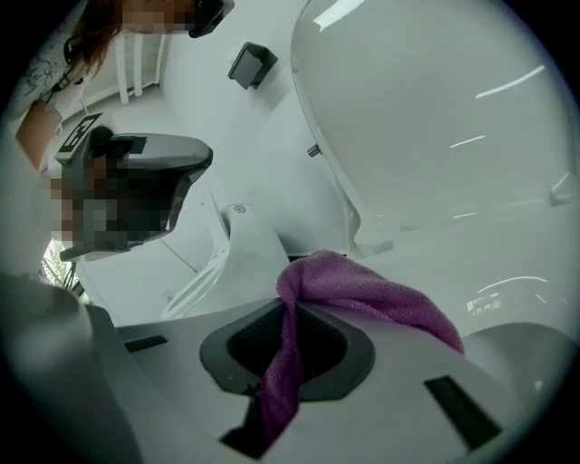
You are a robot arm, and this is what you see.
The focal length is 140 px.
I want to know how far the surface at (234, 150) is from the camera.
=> 766 millimetres
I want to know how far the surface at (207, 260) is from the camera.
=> 1081 millimetres
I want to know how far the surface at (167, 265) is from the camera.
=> 882 millimetres
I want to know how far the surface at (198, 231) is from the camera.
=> 1055 millimetres
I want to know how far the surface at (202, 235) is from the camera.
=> 1078 millimetres
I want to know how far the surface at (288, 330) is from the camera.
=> 94 millimetres
